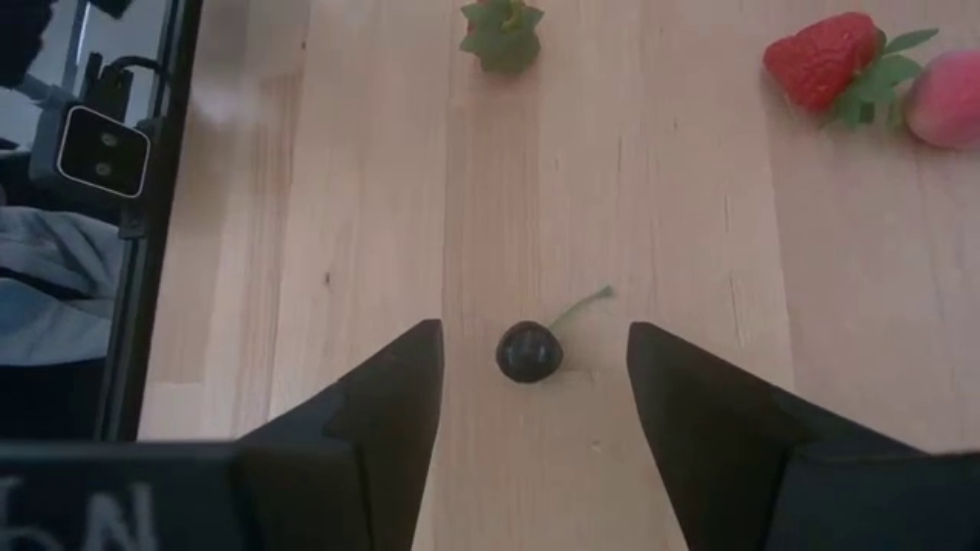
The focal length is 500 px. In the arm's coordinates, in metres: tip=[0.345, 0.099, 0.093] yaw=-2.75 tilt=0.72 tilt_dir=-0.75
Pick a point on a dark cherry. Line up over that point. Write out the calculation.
Dark cherry: pixel (527, 352)
Where the gripper would land: (598, 387)
Offset right in the picture ≈ -0.024 m
Offset up in the picture ≈ 0.013 m
Picture right, in the arm's axes = (cos(yaw), sin(yaw)) = (cos(-2.75), sin(-2.75)) = (-0.924, -0.382)
Picture up, in the arm's axes = (-sin(yaw), cos(yaw)) = (0.382, -0.924)
Move = offset right × picture right + offset up × picture up = -0.024 × (-0.924, -0.382) + 0.013 × (0.382, -0.924) = (0.027, -0.003) m
New position = tip + move = (0.345, 0.099) + (0.027, -0.003) = (0.372, 0.096) m
Length of the move = √(0.027² + (-0.003)²) = 0.027 m
Already lined up (within 0.02 m)? 0.027 ≥ 0.02, so no
